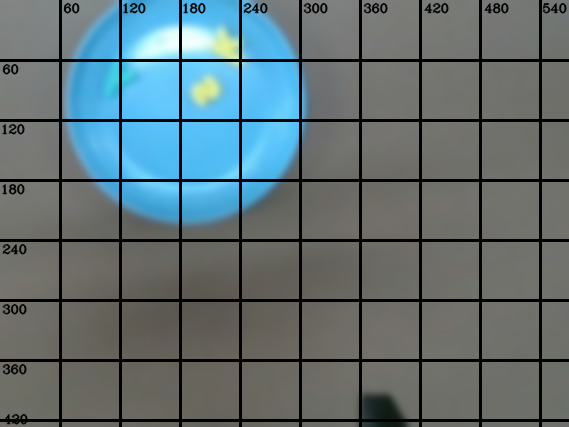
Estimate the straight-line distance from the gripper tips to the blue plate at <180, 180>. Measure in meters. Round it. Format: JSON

{"result_m": 0.39}

